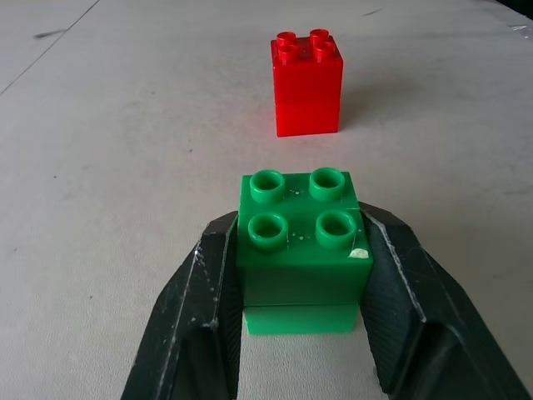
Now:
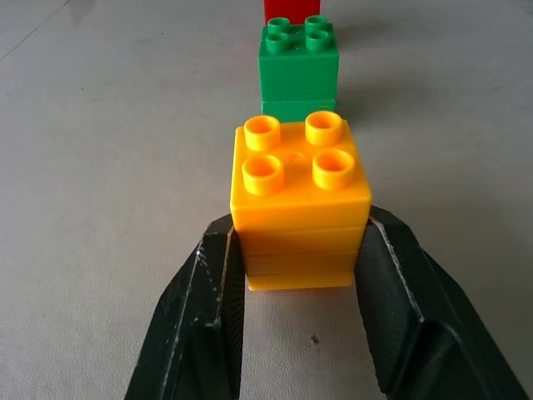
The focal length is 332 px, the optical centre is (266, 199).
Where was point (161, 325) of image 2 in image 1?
on the gripper
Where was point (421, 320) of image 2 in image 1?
on the gripper
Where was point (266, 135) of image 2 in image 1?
moved
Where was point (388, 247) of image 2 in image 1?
on the gripper
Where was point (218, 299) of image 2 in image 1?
on the gripper
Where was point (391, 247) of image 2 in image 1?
on the gripper
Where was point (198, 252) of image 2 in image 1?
on the gripper
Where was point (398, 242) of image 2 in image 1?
on the gripper
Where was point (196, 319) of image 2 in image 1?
on the gripper
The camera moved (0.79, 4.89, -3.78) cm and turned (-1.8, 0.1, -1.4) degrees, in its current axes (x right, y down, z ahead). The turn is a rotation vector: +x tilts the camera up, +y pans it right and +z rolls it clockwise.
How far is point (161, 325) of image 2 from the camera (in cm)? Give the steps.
Match in image 1: it moves with the camera, so can't triangulate
Depth by eye ≈ 6.2 cm
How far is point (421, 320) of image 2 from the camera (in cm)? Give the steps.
Match in image 1: it moves with the camera, so can't triangulate
Depth by eye ≈ 5.8 cm
